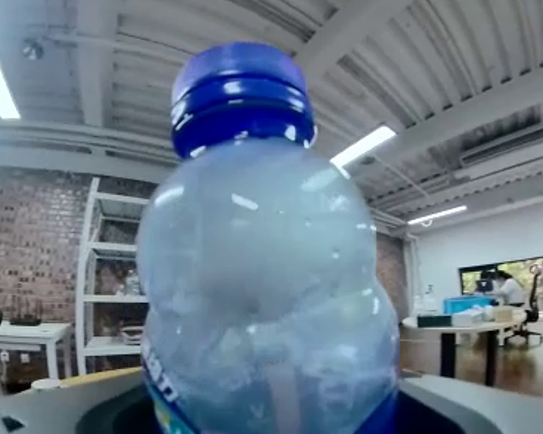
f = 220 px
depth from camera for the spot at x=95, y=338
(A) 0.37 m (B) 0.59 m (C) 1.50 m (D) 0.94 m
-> C
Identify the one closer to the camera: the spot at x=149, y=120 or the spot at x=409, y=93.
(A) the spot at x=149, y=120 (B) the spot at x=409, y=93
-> B
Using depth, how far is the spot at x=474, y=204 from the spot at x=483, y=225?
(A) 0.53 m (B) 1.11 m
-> A
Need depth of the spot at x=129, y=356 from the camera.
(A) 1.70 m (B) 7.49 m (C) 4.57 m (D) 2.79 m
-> A
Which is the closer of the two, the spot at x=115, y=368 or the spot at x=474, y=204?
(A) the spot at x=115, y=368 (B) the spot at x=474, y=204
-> A
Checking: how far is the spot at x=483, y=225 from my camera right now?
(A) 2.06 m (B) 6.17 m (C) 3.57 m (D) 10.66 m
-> C
